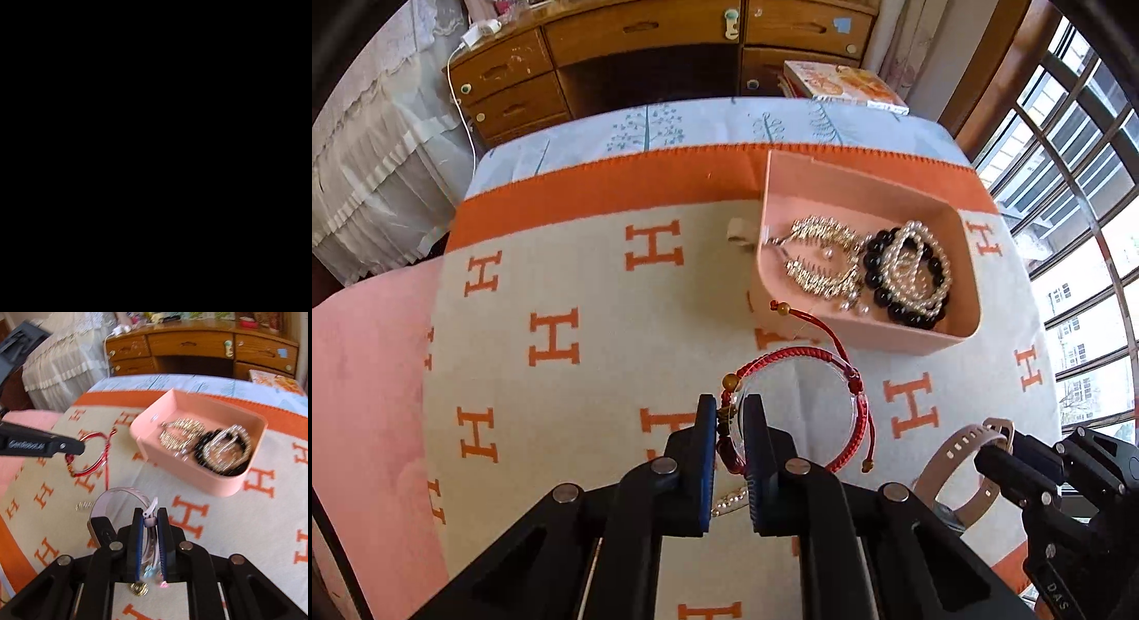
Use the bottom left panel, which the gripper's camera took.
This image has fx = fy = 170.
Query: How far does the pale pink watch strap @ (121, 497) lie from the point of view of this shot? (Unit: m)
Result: 0.237 metres.
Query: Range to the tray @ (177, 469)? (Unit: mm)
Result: 218 millimetres.
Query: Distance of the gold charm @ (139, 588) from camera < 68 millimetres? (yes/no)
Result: No.
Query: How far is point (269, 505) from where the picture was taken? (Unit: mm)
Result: 176 millimetres.
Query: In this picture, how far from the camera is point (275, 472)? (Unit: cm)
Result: 19.9 centimetres.
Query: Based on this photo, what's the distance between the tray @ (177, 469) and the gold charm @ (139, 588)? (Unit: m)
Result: 0.155 metres.
